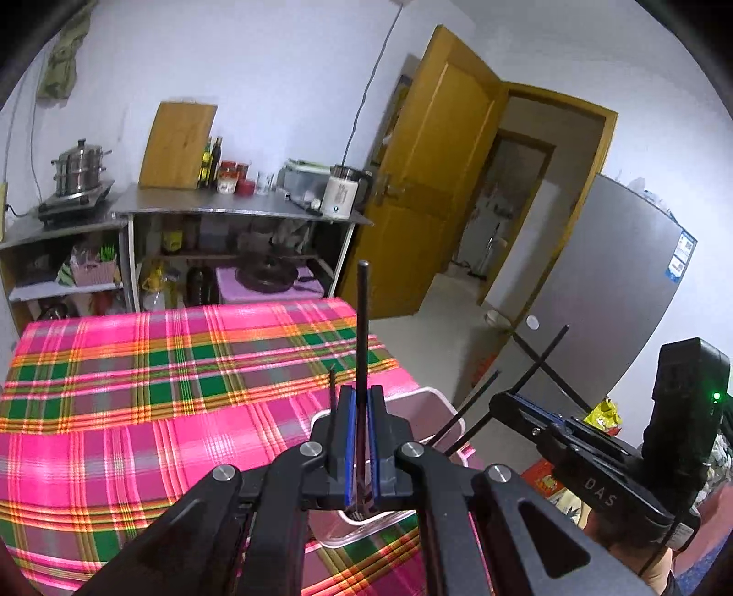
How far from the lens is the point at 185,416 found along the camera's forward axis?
301 millimetres

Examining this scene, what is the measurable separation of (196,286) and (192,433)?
131.7 cm

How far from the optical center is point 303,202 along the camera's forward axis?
1278 millimetres

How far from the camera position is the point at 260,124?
112.8 cm

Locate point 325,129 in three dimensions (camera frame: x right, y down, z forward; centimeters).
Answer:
(-22.0, -109.2, 132.6)

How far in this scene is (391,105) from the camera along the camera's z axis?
139.1 centimetres

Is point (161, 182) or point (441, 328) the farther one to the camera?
point (441, 328)

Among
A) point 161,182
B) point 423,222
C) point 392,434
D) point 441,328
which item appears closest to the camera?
point 392,434

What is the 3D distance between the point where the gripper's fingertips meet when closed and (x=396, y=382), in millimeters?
374

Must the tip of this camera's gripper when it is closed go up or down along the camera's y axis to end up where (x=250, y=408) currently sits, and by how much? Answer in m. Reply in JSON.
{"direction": "down", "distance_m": 0.086}

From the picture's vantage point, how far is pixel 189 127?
0.902 metres

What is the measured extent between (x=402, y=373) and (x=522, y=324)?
2.593 ft

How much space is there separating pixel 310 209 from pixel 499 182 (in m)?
3.059

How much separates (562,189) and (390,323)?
2.183m

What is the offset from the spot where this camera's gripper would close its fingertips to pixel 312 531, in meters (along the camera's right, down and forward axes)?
(-0.056, 0.199, 0.114)

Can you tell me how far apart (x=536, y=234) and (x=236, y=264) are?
2.703 meters

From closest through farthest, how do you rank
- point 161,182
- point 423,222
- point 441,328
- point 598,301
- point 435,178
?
point 598,301 < point 161,182 < point 435,178 < point 423,222 < point 441,328

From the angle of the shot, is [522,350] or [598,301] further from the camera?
[522,350]

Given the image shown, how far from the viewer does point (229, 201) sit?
1.041 m

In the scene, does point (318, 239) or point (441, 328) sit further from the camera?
point (441, 328)

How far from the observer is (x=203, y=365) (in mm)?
380

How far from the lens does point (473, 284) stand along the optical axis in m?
3.526

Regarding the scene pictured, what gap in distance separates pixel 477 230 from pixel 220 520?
4.002 metres

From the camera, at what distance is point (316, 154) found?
1.408 m

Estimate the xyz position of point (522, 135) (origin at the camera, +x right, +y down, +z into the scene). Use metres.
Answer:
(1.736, -2.019, 2.205)

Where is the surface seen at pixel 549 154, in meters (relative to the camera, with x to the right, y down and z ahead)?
(1.900, -1.701, 2.040)

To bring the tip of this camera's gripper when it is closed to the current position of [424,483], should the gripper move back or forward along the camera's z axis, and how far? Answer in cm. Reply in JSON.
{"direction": "back", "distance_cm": 6.5}
